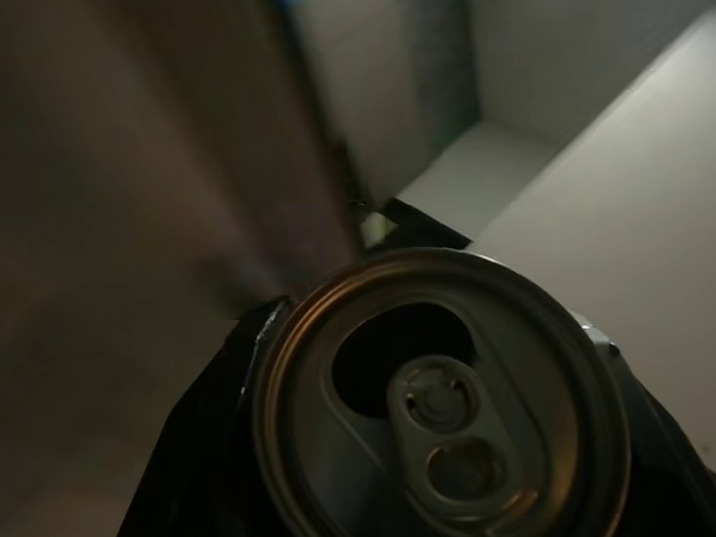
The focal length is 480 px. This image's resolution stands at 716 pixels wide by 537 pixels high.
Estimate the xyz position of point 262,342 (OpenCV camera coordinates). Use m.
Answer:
(-0.015, 0.011, 0.075)

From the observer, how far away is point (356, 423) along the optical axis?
0.213 ft

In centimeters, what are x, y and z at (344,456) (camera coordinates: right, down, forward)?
(-0.2, 2.5, 6.3)

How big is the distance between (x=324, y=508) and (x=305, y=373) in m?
0.018

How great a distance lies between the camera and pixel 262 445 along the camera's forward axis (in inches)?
2.52

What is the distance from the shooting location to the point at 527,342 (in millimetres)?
70

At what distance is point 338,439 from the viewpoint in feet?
0.211

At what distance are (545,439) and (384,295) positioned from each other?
0.030 m

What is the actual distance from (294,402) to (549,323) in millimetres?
38

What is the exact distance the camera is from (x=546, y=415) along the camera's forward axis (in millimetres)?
64

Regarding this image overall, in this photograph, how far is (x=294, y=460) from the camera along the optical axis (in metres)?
0.064

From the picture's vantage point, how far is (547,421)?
0.064m

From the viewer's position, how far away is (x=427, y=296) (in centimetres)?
7.4

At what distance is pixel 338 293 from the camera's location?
0.074 metres

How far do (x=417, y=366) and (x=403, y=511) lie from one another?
19 mm

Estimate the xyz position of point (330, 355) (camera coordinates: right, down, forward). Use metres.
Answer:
(-0.004, 0.013, 0.070)
